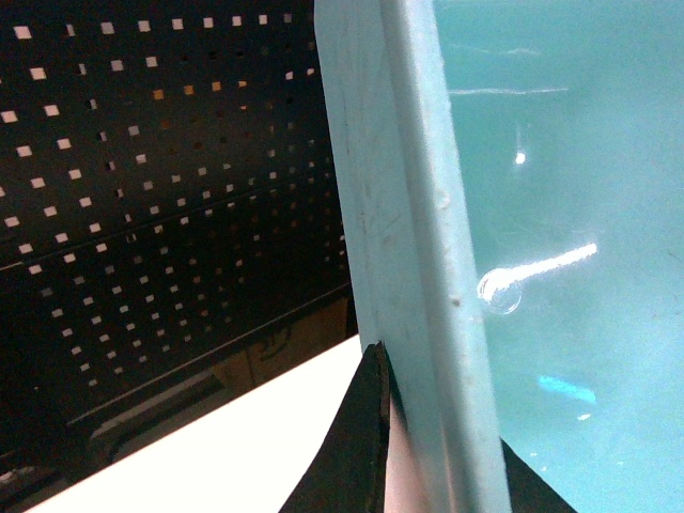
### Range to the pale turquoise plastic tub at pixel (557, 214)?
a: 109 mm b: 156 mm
b

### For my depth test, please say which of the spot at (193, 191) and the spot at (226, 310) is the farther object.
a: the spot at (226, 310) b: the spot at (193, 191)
a

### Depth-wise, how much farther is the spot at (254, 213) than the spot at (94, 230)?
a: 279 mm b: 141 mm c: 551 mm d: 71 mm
b

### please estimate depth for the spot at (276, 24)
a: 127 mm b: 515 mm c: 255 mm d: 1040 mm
b

